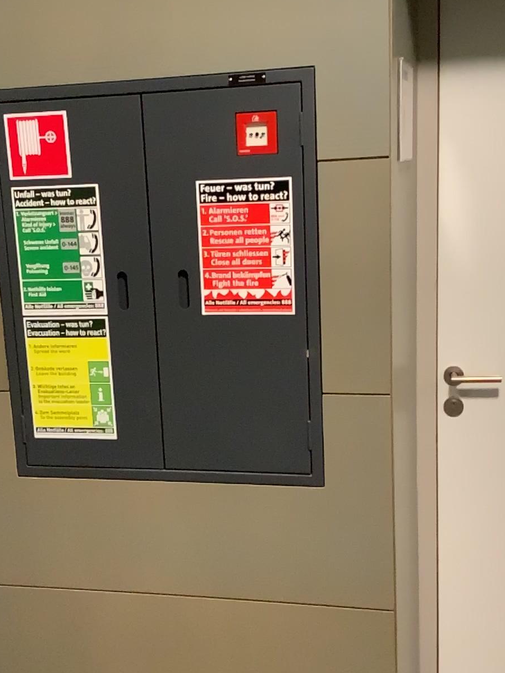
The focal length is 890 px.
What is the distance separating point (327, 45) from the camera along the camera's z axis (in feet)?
5.97

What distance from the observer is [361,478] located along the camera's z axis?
2.02m

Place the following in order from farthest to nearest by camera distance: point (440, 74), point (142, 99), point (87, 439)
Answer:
point (440, 74), point (87, 439), point (142, 99)

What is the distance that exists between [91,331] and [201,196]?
405mm

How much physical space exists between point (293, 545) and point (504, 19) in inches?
53.7

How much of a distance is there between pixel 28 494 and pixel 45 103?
0.93 meters

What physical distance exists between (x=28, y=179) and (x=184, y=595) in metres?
1.05

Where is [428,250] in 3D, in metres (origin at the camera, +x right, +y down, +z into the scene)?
(0.46, -0.22, 2.37)

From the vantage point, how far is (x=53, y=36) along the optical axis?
1.92 metres

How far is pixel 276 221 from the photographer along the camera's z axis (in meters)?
1.92

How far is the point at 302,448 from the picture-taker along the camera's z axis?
79.5 inches

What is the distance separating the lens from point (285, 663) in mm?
2132

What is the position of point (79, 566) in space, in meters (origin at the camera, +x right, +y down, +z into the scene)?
(-0.43, 0.57, 2.18)

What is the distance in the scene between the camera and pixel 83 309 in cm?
204

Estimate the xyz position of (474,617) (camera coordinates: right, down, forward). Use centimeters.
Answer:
(62, 79, 255)

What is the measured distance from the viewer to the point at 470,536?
2.50 metres

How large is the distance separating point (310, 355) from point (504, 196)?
741 millimetres

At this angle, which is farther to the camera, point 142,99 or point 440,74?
point 440,74

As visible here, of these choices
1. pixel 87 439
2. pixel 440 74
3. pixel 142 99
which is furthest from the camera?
pixel 440 74

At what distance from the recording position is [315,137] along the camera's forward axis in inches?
72.1

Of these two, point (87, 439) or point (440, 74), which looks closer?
point (87, 439)

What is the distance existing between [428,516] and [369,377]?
68 centimetres
